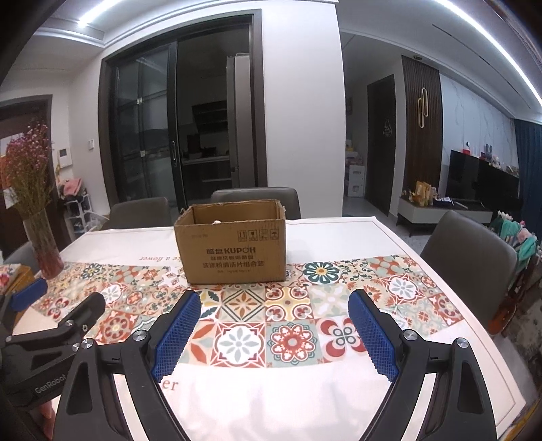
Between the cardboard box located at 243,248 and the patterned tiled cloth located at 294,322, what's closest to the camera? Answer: The patterned tiled cloth
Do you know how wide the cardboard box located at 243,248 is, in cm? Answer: ~22.8 cm
